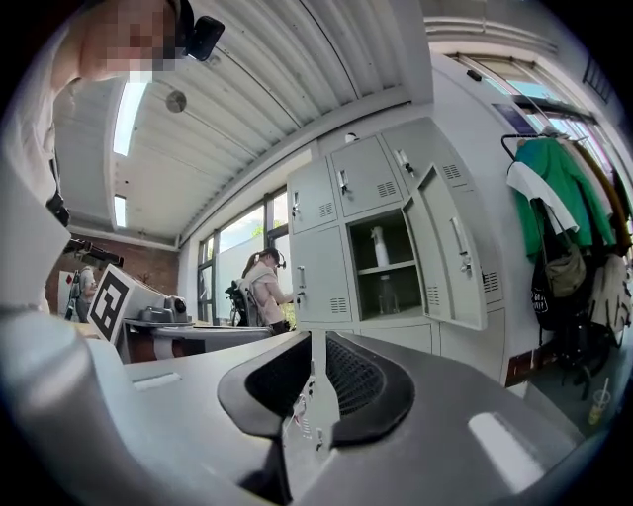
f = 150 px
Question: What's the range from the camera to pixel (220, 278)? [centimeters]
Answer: 245

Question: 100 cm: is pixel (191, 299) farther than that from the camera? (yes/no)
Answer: yes

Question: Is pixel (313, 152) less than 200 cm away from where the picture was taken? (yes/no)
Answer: yes

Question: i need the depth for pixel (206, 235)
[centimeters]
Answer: 292

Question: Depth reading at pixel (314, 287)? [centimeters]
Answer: 67

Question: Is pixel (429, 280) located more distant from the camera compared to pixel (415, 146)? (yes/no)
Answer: no

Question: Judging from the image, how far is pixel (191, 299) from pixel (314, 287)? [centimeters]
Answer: 357

